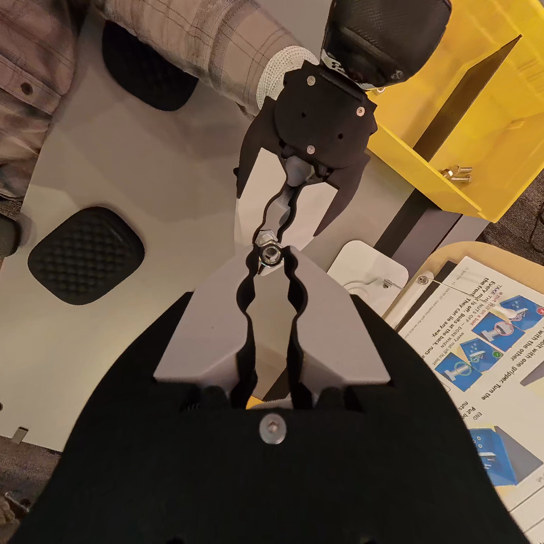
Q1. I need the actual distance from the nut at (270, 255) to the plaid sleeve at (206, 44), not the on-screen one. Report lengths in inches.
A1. 9.5

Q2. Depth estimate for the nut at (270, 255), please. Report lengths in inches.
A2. 5.9

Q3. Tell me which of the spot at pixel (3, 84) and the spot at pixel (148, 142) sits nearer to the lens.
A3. spot at pixel (3, 84)

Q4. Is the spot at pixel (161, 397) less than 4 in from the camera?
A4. yes

